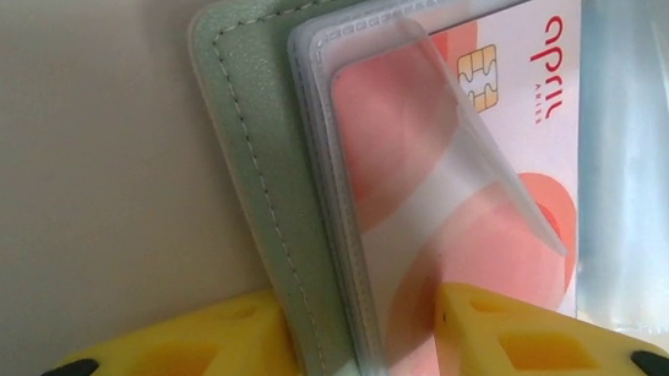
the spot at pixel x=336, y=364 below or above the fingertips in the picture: below
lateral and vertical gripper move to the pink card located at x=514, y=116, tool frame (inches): right: 1.1, up: 1.4
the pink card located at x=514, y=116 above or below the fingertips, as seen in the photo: above
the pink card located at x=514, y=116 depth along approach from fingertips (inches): 0.5
